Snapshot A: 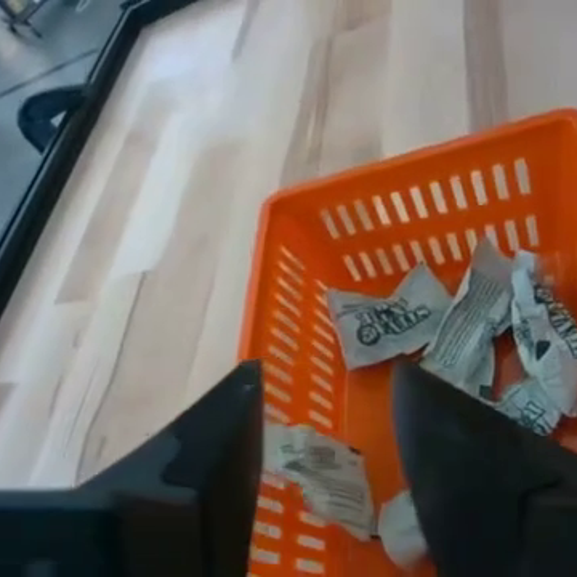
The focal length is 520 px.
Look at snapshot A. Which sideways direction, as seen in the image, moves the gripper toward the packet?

Right.

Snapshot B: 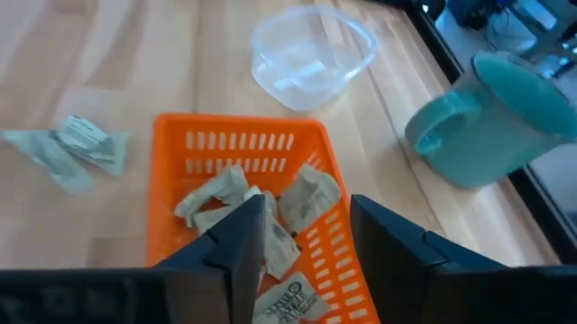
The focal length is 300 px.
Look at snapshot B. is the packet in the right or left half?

Left.

